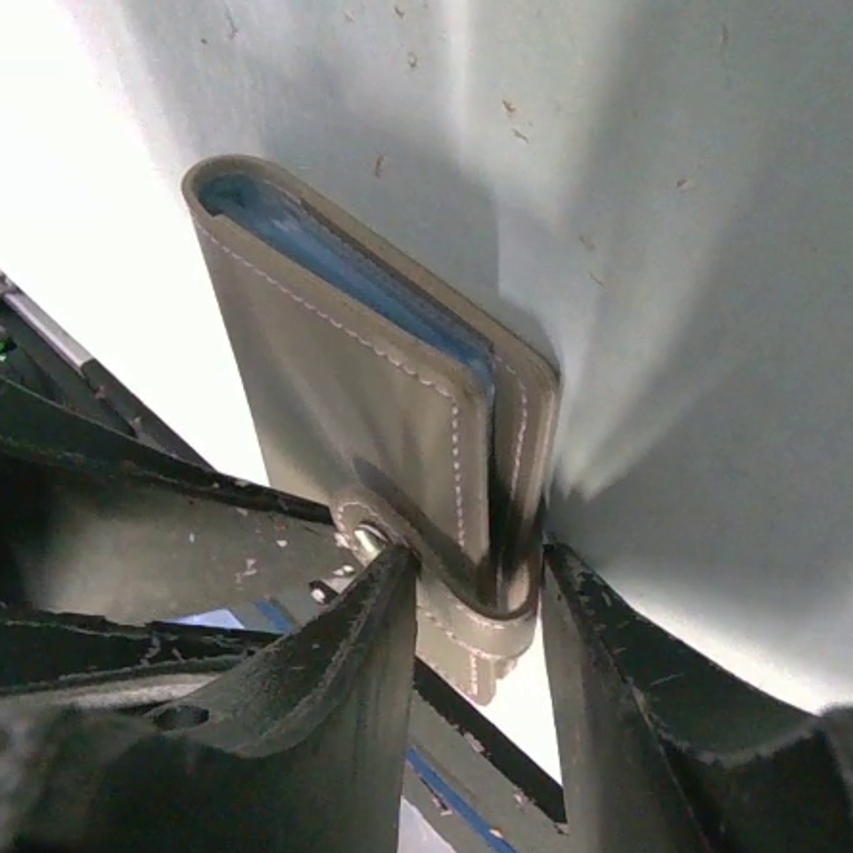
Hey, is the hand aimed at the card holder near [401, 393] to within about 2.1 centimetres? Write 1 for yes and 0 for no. 0
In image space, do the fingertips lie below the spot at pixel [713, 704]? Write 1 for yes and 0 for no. 0
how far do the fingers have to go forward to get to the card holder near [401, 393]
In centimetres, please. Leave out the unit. 0.5
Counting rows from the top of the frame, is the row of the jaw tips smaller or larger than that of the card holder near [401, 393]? larger
